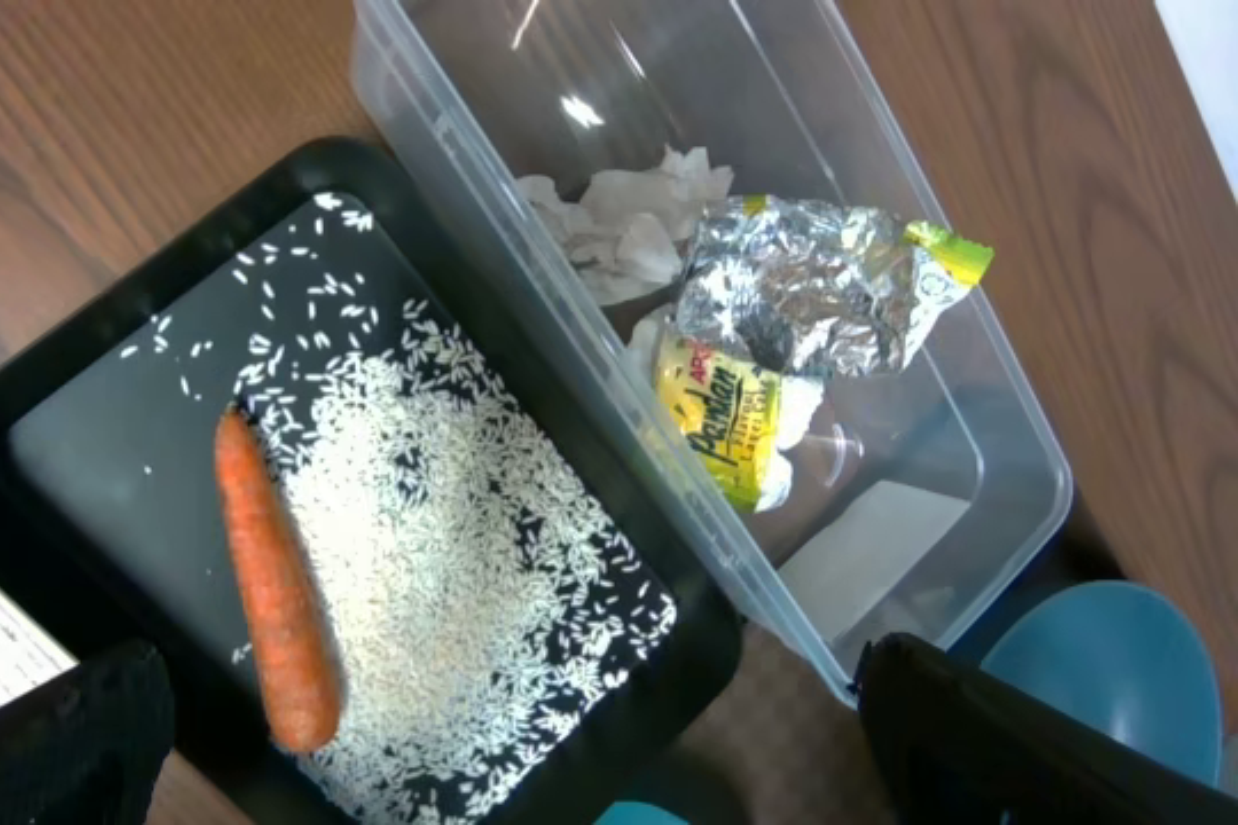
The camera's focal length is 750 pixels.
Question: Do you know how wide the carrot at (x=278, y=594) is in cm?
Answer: ~2.4 cm

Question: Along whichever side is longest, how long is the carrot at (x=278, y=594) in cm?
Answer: ~12.7 cm

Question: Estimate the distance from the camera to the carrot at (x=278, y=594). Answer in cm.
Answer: ~27.2 cm

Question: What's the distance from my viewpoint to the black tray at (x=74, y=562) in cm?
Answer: ~27.1 cm

